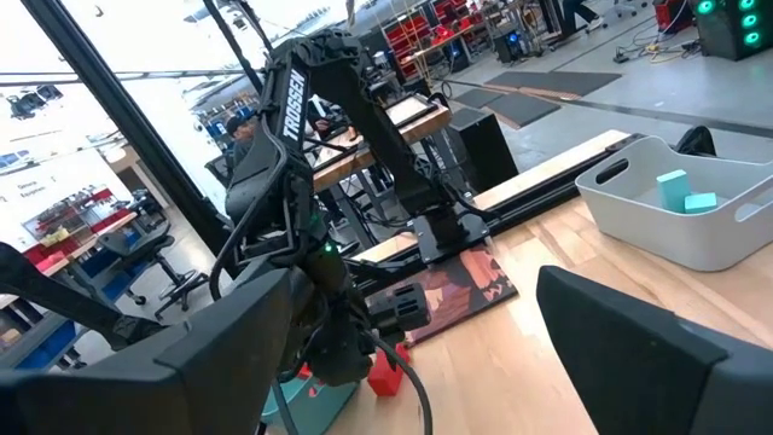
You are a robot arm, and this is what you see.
(1) Which way is the gray bin at <704, 241> from the gripper, left or right?
Solution: right
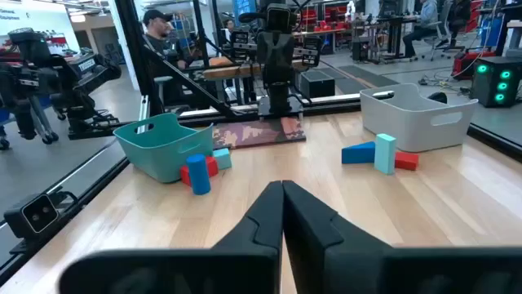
(2) Which way is the red block at <406, 159> from the gripper, left or right?
Solution: right
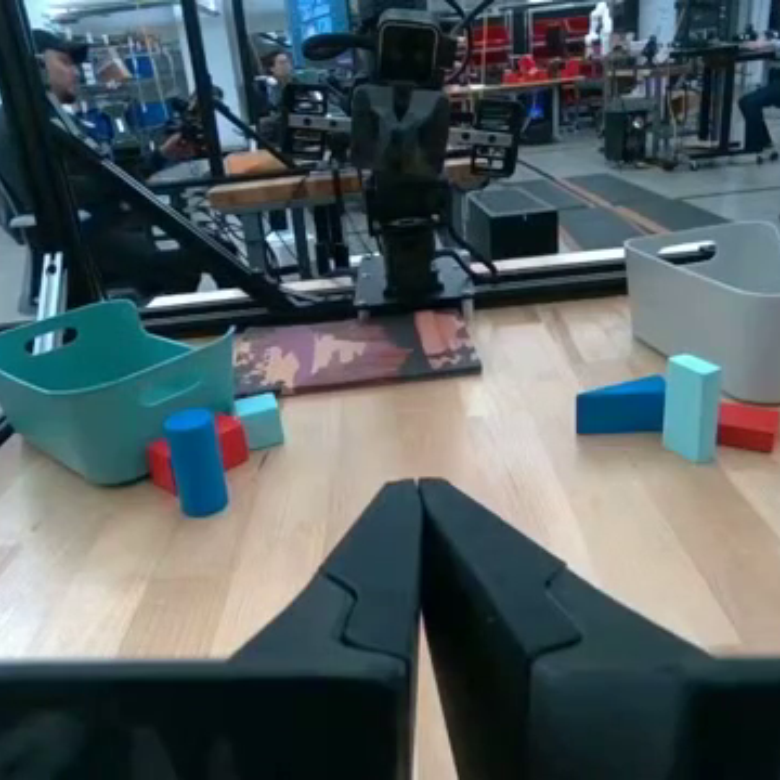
(3) Which way is the red block at <748, 423> from the gripper, left or right?
Solution: right
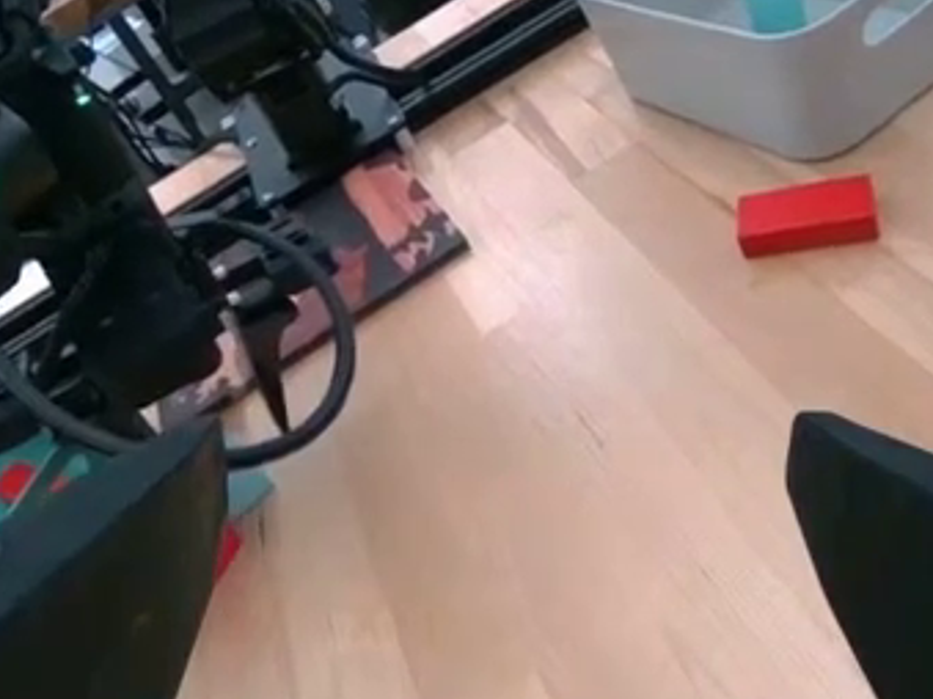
(4) Which way is the long red block at <818, 213> from the gripper, left or right?
Solution: right
